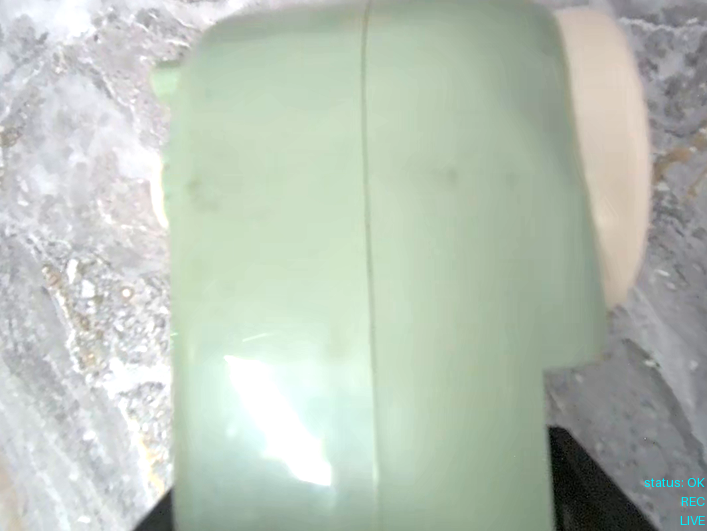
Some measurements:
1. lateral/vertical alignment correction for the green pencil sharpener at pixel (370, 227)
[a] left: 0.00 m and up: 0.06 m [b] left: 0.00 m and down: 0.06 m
a
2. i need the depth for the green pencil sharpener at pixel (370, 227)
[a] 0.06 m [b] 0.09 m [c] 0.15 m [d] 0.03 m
a
